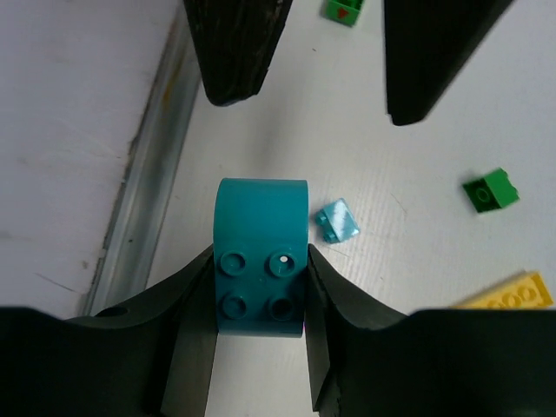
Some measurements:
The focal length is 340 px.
With equal real widths, which would appear narrower in the image: the teal-blue curved lego at (x=261, y=215) or the small green brick at (x=491, y=191)?
[A] the small green brick
[B] the teal-blue curved lego
[A]
In a frame centered on the small green brick at (x=491, y=191) with image x pointing right, is the x coordinate of the teal-blue curved lego at (x=261, y=215) negative or positive?
[A] positive
[B] negative
[B]
Where would you grab the small green brick at (x=491, y=191), its right or left side, to pull it out toward the nearest side edge of the image?
[A] left
[B] right
[B]
Suppose the small green brick at (x=491, y=191) and the teal-blue curved lego at (x=261, y=215) were aligned directly in front of the lens, one behind the other. Which would hide the other, the small green brick at (x=491, y=191) or the teal-blue curved lego at (x=261, y=215)?
[A] the teal-blue curved lego
[B] the small green brick
[A]
